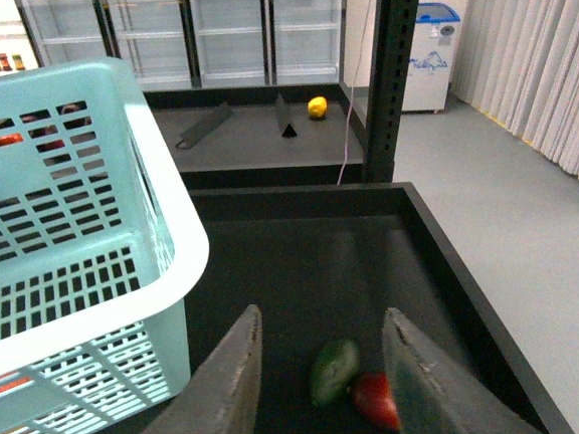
left or right from the fingertips to the teal basket at (117, 266) - Left.
end effector lateral offset to the dark green fruit at (335, 370) - 5.1 cm right.
Cam view up-or-down from the gripper axis for the dark green fruit at (335, 370) - Down.
jaw tips to the dark green fruit at (335, 370) forward along the gripper's axis - 27.0 cm.
forward reach from the jaw tips to the teal basket at (117, 266) - 27.7 cm.
